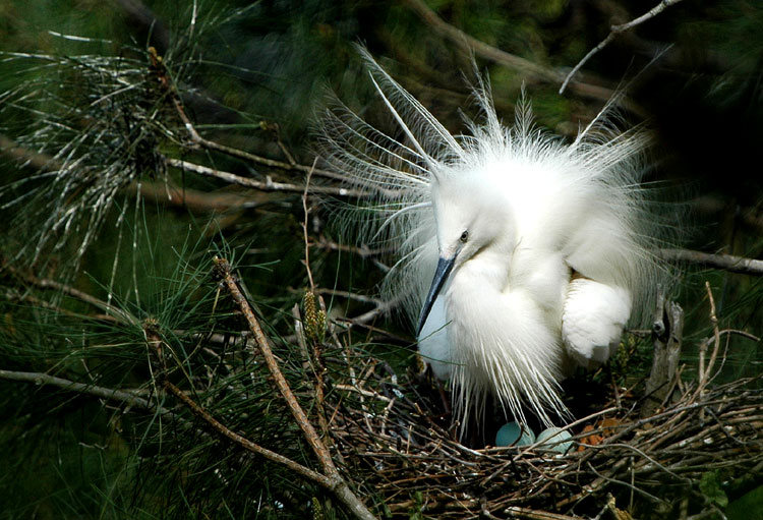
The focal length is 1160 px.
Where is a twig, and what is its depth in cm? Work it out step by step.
Pixel: (260, 184)
Endpoints: (167, 164), (366, 196)
Span in pixels = sqrt((366 - 167)**2 + (196 - 164)**2) = 202 px
Real span ~ 20.0 cm
Depth = focal length * real span / span in pixels = 1160 * 20.0 / 202 = 114.9 cm
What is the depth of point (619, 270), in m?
1.07
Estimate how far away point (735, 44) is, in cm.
90.7
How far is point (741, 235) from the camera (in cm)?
94.2
